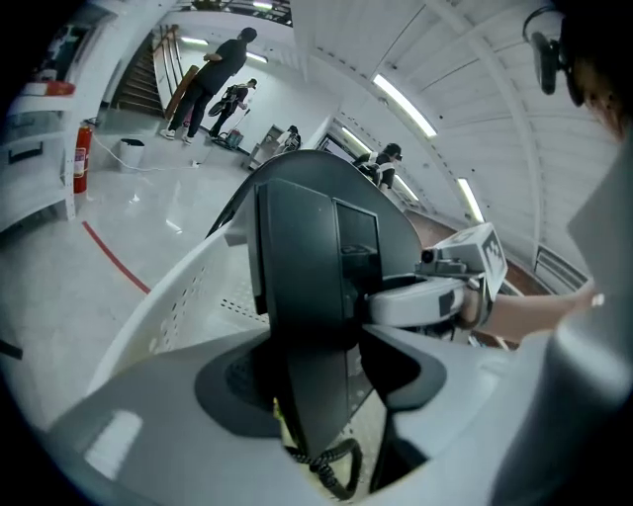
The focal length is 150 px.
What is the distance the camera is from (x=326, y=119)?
3009 mm

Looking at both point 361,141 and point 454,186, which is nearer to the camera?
point 454,186

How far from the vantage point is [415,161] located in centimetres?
323.0

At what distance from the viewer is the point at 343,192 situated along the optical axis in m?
0.259

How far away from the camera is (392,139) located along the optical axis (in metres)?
3.115

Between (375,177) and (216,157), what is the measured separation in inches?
101.06

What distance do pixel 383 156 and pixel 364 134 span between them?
3495 millimetres

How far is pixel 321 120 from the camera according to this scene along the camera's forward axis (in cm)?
293.2

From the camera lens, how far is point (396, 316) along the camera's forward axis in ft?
0.333

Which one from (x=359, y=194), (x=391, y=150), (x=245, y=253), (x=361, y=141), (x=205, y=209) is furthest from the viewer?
(x=361, y=141)

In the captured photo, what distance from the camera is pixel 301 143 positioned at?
315.1 centimetres

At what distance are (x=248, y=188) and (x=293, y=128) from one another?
3.999 meters

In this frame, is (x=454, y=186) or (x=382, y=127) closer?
(x=454, y=186)

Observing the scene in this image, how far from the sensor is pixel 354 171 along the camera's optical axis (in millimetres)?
263

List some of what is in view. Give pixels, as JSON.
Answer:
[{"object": "phone", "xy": [316, 288]}]

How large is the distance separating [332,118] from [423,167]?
2.906 m

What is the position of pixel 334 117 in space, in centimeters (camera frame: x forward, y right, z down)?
(345.5, 38.5, -397.7)

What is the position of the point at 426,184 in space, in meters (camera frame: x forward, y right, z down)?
(3.803, 3.234, -2.122)
